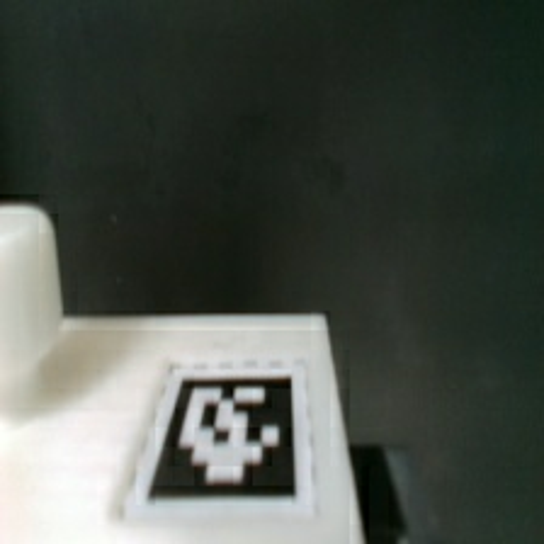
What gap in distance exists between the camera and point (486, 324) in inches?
5.39

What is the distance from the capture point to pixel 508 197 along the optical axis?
0.129 m

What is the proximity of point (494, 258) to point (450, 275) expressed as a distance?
0.015 m

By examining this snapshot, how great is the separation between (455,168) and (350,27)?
4.4 cm

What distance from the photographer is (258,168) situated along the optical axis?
128 mm

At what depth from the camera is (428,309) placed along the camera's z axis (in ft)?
0.447

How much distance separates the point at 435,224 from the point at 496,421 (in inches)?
2.00

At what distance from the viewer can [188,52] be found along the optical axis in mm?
122

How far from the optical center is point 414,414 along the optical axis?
0.143 meters

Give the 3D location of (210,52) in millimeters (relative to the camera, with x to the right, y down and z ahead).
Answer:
(-21, -38, 122)

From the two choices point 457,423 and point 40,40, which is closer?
point 40,40

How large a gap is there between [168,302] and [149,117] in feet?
0.119

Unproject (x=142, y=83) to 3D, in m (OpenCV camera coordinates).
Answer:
(-0.043, -0.033, 0.123)

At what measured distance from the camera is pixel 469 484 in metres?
0.149

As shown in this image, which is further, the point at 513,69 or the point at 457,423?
the point at 457,423

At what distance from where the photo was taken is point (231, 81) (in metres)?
0.123

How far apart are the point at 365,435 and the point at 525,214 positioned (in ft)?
0.229

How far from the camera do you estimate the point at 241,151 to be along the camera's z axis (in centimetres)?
12.7

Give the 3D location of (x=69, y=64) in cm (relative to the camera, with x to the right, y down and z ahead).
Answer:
(-6.6, -3.6, 12.2)
